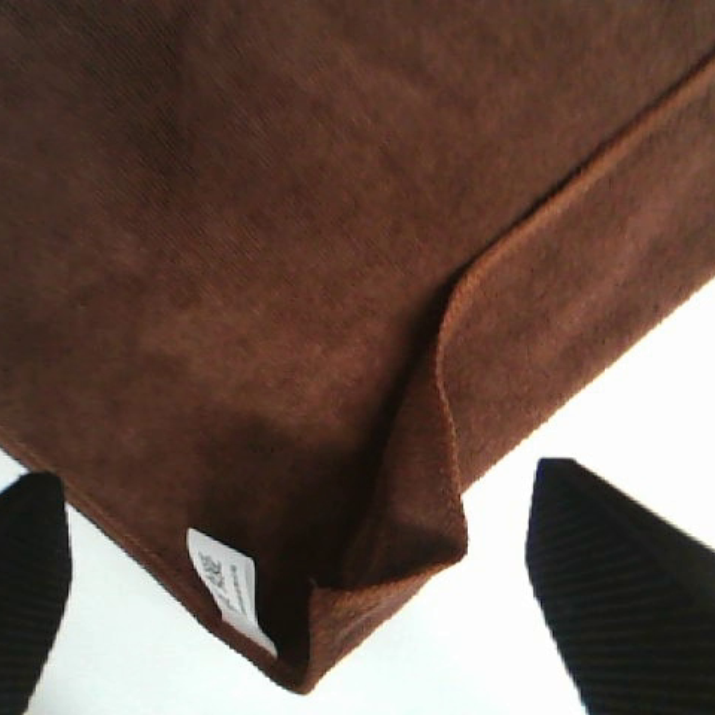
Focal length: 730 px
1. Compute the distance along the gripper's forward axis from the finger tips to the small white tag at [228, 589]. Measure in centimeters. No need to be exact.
Approx. 7 cm
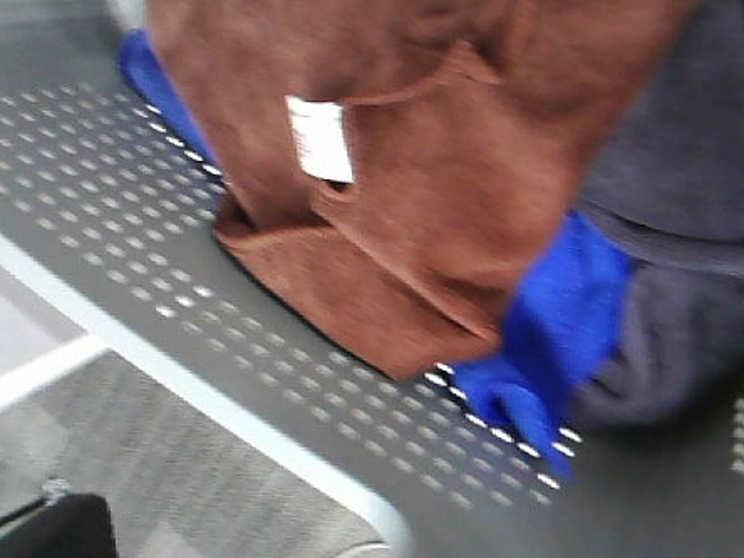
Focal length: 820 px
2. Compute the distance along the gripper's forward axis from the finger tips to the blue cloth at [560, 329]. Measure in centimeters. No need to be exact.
Approx. 17 cm
